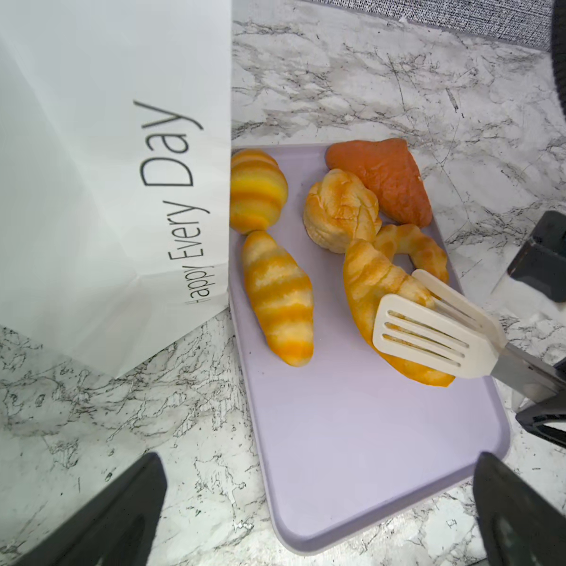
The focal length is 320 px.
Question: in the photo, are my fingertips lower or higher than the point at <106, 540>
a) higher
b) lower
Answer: a)

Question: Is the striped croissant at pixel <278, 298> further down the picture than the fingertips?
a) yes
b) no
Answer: b)

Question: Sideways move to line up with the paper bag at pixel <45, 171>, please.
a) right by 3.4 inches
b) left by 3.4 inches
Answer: b)

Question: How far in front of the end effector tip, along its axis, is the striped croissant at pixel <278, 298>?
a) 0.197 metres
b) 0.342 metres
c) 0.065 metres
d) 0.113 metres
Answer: a)

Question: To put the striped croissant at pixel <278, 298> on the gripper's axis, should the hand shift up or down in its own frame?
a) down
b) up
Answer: a)

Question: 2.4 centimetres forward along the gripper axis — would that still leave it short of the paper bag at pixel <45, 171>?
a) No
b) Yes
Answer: b)

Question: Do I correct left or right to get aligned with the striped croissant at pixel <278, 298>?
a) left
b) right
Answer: a)

